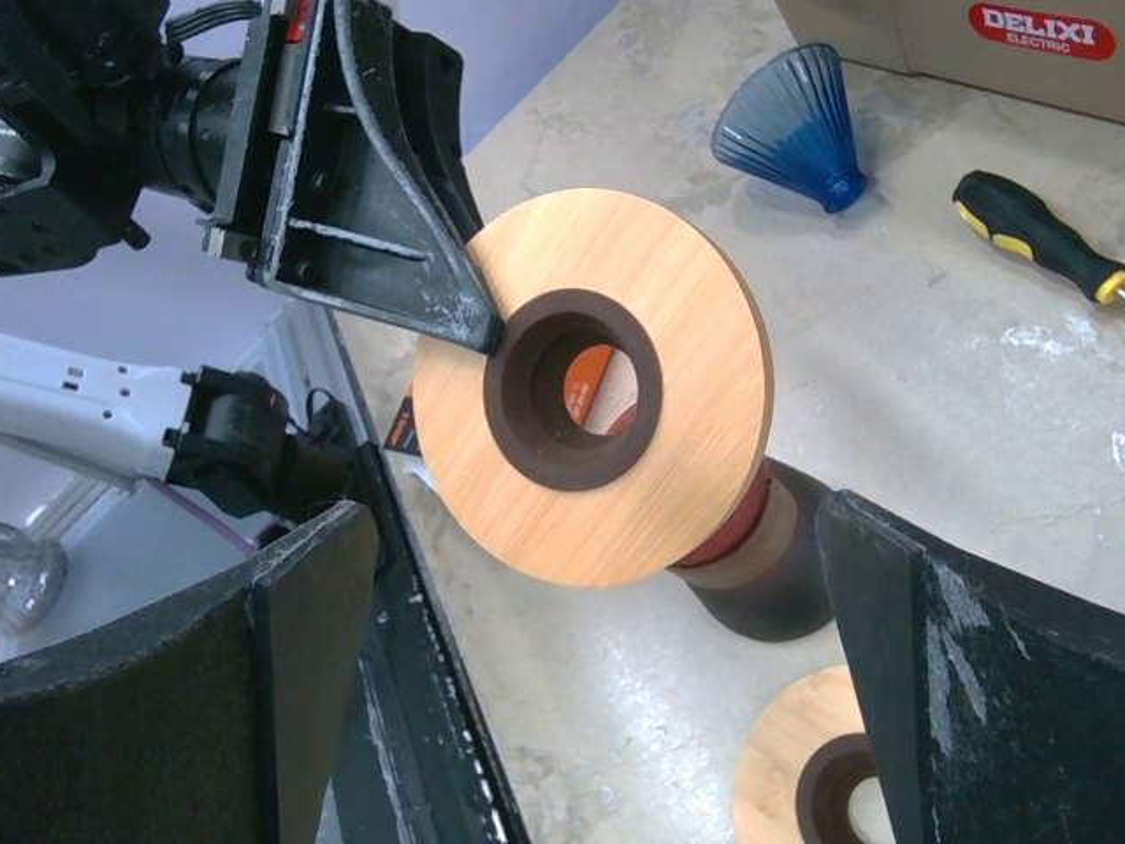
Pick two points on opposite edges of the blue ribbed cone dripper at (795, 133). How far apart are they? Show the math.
True size: about 8.3 cm
Edges: (714, 153), (850, 121)
Size in pixels = sqrt((850 - 714)^2 + (153 - 121)^2) = 140 px
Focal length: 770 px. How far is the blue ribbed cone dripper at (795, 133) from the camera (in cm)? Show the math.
Depth = focal length * true size / size in pixels = 770 * 8.3 / 140 = 45.7 cm
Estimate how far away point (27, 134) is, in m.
0.282
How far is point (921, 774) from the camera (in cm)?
10.1
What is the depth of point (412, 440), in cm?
53.2
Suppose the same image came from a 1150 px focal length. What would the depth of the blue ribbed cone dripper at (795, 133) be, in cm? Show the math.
Depth = focal length * true size / size in pixels = 1150 * 8.3 / 140 = 68.2 cm
